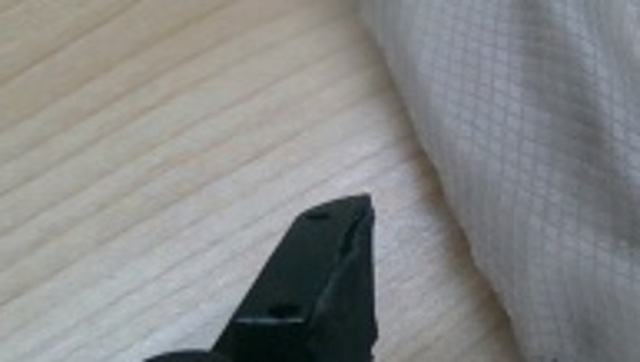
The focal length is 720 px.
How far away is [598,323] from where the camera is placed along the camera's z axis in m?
0.102

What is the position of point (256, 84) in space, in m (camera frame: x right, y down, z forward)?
(-0.012, -0.020, 0.155)

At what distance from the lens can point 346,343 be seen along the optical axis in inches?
3.21

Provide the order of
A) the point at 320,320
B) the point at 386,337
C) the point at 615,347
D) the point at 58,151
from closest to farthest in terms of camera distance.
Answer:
the point at 320,320
the point at 615,347
the point at 386,337
the point at 58,151

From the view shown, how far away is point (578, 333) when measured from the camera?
0.331ft

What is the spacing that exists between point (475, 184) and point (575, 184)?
1.7cm

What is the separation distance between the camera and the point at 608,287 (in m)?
0.105

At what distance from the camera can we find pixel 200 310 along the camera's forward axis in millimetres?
132

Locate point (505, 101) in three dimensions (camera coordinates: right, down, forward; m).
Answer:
(0.033, -0.014, 0.126)

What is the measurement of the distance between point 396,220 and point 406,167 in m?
0.011

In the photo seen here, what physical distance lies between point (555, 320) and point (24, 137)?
0.110 m

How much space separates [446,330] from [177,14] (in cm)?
9.1

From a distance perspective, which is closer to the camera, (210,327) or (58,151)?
(210,327)

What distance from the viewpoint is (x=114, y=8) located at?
0.169 meters

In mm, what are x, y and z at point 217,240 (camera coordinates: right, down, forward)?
(-18, 11, 138)

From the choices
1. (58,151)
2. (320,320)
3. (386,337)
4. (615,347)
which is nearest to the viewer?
(320,320)

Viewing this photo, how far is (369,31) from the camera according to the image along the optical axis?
156 millimetres

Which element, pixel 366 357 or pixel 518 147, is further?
pixel 518 147

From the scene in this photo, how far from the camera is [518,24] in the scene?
0.134 metres

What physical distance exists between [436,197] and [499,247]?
24mm

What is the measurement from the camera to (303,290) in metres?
0.077

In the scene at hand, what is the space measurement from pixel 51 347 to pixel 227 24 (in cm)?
7.4

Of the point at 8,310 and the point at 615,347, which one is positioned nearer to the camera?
the point at 615,347
